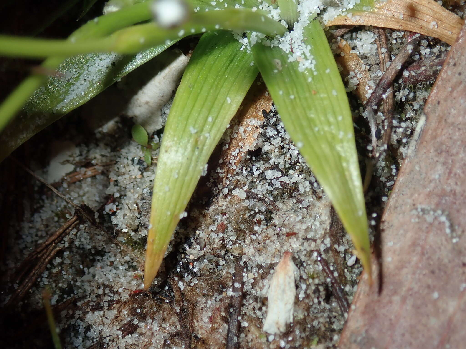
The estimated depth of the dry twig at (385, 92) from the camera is 3.7 cm.
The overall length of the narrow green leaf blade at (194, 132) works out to 2.1 cm.
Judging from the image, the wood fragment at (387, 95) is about 1.1 cm long.
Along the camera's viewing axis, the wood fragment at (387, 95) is 3.6 cm out.
